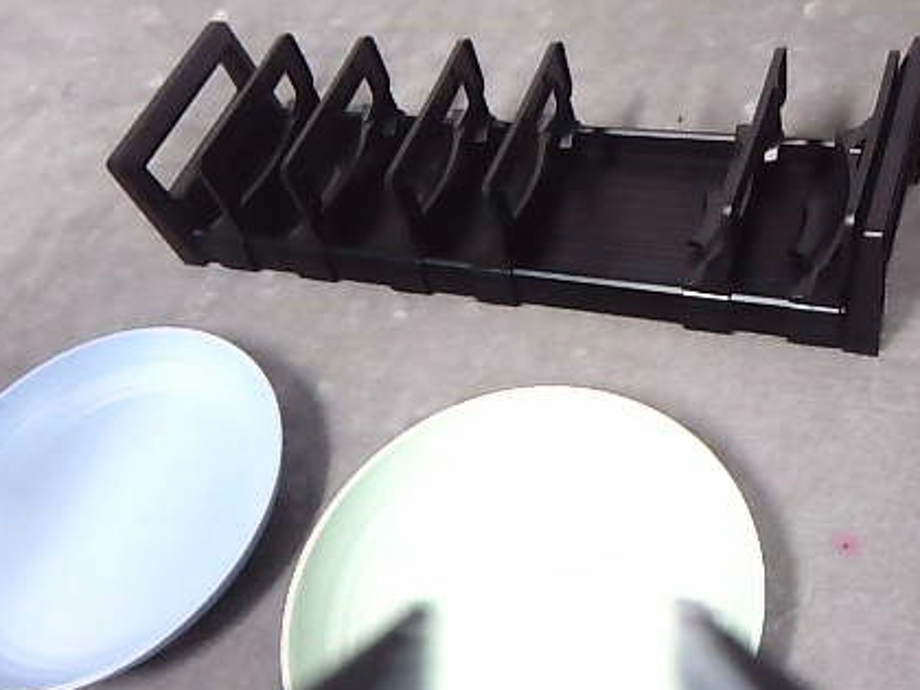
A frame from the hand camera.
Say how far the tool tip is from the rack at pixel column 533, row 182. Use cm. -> ~41.5 centimeters
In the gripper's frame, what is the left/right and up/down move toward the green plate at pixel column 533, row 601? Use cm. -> left by 1.5 centimeters and down by 14.9 centimeters
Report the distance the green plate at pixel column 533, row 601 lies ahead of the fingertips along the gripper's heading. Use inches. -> ~10.0 inches
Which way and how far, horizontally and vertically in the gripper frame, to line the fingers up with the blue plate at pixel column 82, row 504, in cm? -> left by 24.8 centimeters and down by 14.5 centimeters
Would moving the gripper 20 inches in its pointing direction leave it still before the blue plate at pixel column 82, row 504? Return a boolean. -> false
